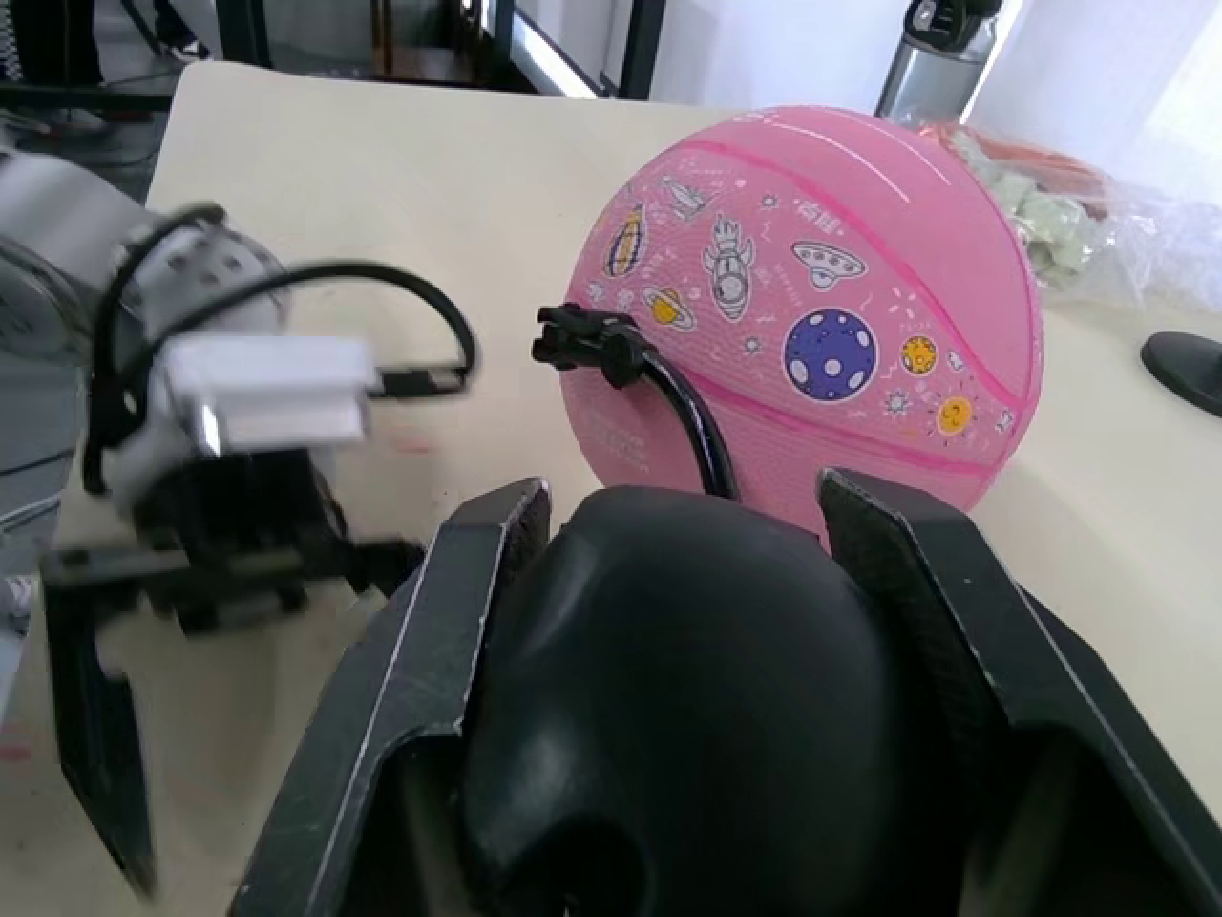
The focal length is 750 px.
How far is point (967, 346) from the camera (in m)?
0.214
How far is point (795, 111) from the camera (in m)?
0.244
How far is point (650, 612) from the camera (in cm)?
6.5
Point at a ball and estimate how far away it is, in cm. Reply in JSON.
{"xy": [812, 258], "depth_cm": 20.8}
